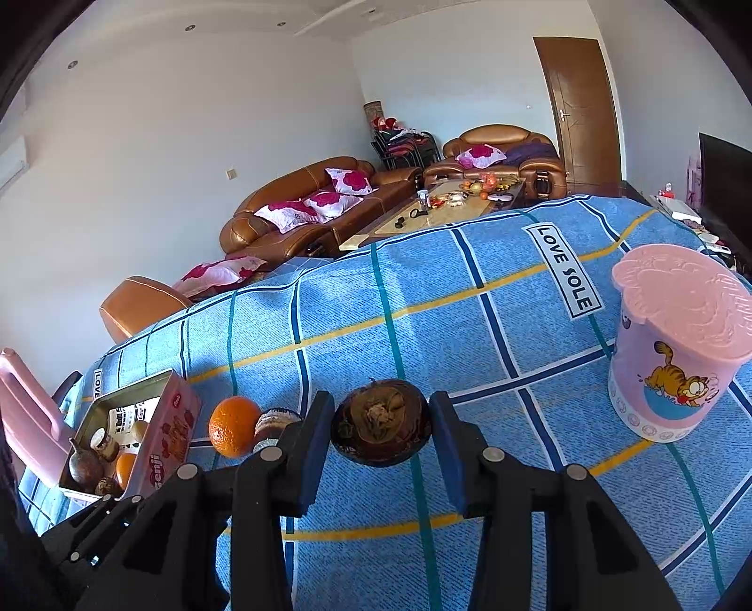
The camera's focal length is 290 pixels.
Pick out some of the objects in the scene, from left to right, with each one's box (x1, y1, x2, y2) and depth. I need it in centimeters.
- pink rectangular box: [59, 370, 201, 503]; 17.5 cm
- pink floral pillow: [172, 255, 266, 298]; 131.1 cm
- orange fruit: [208, 396, 261, 458]; 16.9 cm
- brown leather sofa: [219, 157, 422, 264]; 207.6 cm
- pink floral pillow: [254, 200, 326, 234]; 200.9 cm
- pink floral pillow: [304, 190, 362, 219]; 224.6 cm
- pink floral pillow: [326, 168, 374, 196]; 265.4 cm
- brown fig-shaped fruit: [331, 379, 431, 467]; 10.3 cm
- wooden coffee table: [339, 180, 525, 251]; 153.1 cm
- brown leather sofa: [423, 124, 567, 200]; 221.0 cm
- pink floral pillow: [457, 144, 506, 169]; 257.9 cm

